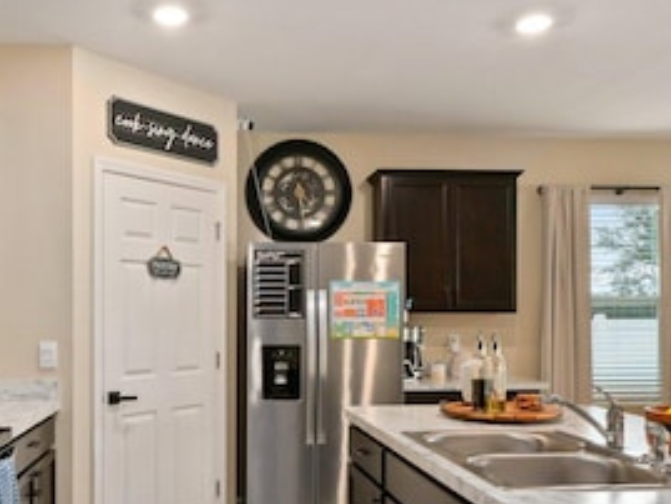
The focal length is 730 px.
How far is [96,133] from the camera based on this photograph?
139 inches

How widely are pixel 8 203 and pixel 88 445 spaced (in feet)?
4.03

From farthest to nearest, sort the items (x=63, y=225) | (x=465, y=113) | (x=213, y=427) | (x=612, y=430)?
(x=465, y=113) > (x=213, y=427) > (x=63, y=225) > (x=612, y=430)

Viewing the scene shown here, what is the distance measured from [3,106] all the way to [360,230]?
2.61 meters

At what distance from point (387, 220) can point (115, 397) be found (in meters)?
2.30

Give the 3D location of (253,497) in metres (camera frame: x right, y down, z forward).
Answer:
(-0.49, 1.46, 4.15)

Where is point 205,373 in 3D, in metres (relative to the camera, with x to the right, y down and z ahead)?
(-0.75, 0.70, 4.04)

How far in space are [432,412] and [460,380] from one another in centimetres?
185

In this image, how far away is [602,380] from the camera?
553cm

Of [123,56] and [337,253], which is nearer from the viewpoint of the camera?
[123,56]

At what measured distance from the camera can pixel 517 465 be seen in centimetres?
218

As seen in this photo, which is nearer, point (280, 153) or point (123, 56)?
point (123, 56)

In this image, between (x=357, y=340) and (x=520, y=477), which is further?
(x=357, y=340)

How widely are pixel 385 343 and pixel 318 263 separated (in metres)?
0.62

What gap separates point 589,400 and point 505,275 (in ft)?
3.57

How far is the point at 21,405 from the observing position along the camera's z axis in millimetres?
3071

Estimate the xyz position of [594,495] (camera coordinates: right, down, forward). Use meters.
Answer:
(0.54, 0.52, 1.58)

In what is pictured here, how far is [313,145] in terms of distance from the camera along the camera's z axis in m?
5.17

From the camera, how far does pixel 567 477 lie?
214 centimetres

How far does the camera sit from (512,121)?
514 cm

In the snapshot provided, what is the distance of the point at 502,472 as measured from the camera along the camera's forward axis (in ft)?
7.09

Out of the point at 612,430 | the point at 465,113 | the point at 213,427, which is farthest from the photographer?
the point at 465,113

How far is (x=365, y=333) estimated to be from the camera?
14.2 ft
